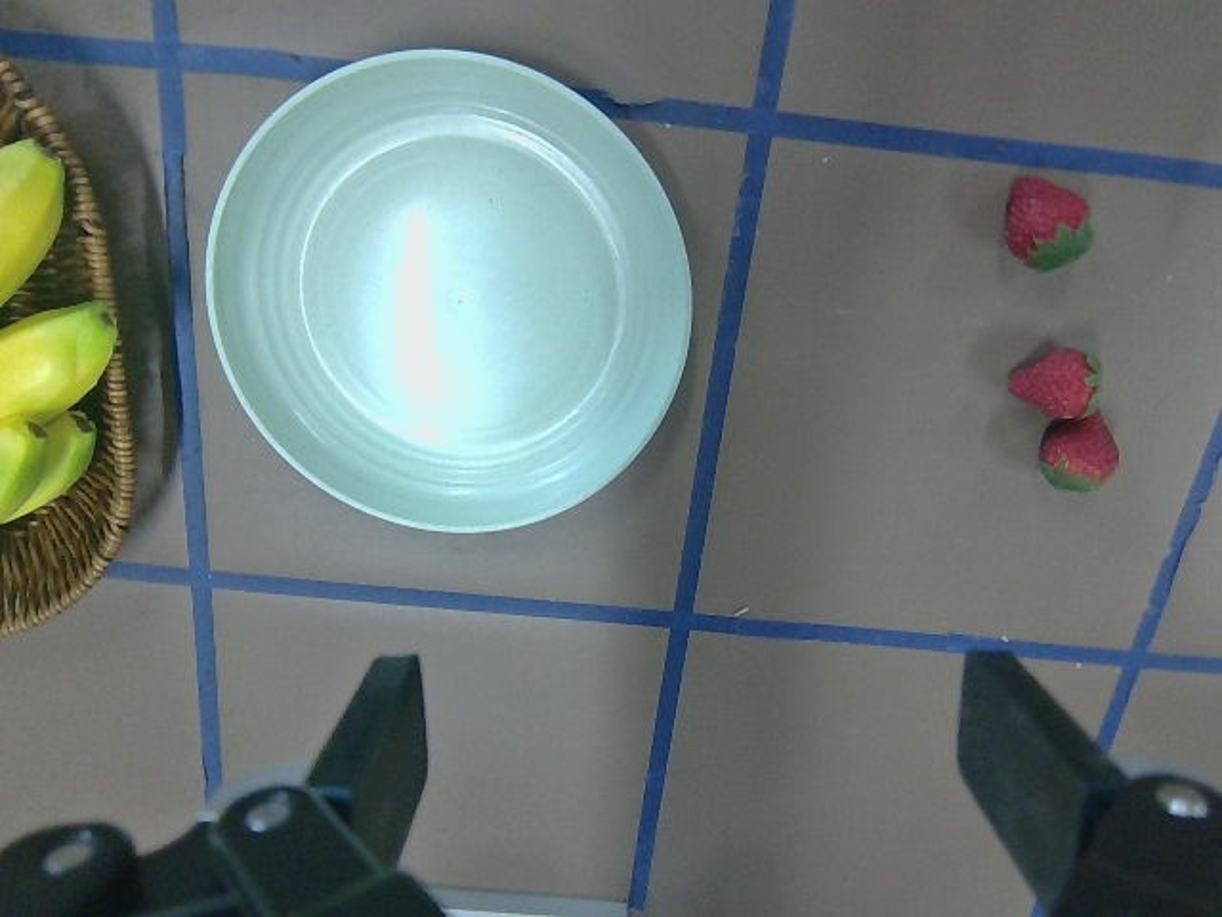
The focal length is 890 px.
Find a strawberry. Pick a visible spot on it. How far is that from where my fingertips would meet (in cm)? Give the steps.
Where the fingertips would meet: pixel (690, 673), depth ≈ 15.9 cm
Strawberry: pixel (1051, 234), depth ≈ 35.8 cm
Ahead = object depth - fingertip depth = 35.8 - 15.9 = 19.9 cm
Right of the fingertips ≈ 15.9 cm
Down from the fingertips ≈ -12.8 cm
Distance = √(ahead² + right² + down²) = √(19.9² + 15.9² + (-12.8)²) = 28.5 cm
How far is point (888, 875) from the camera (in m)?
0.515
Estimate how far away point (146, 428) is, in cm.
40.6
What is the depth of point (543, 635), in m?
0.450
